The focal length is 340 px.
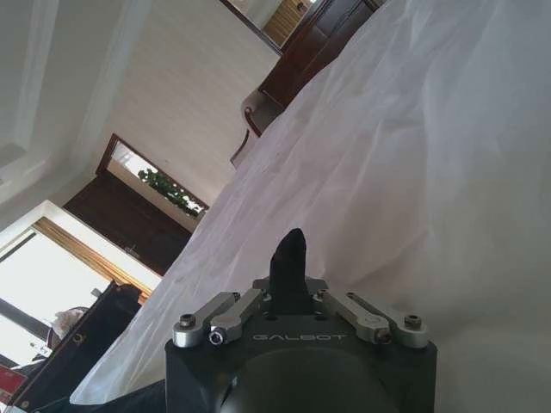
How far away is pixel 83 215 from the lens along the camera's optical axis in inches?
185.14

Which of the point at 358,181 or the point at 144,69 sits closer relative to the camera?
the point at 358,181

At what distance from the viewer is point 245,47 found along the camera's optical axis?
337.7 centimetres

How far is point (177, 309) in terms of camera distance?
0.51 metres

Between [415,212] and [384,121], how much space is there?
0.527 feet

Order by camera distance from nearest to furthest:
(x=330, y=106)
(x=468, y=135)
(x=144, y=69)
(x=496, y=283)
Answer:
(x=496, y=283), (x=468, y=135), (x=330, y=106), (x=144, y=69)

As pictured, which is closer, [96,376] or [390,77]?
[390,77]

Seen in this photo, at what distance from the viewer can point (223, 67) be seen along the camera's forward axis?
140.27 inches

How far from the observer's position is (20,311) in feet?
14.94

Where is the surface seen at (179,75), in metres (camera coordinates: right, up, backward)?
(-1.033, 1.494, -3.753)

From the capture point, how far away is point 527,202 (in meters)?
0.13

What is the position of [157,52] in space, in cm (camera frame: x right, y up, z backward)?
(-125.7, 171.8, -366.9)

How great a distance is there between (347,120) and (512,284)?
36.7cm

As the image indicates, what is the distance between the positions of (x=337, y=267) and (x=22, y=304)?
18.817 ft

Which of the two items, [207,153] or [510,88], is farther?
[207,153]

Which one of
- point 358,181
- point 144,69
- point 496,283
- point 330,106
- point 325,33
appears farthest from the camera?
point 144,69

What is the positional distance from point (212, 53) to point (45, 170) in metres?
2.75

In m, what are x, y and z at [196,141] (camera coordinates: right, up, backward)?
(-0.939, 0.841, -4.208)

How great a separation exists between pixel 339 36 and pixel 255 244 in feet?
9.05

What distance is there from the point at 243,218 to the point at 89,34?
3.58 m

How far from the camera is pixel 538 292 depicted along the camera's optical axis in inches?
4.26

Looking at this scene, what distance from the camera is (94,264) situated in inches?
200.71

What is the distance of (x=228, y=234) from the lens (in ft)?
1.93
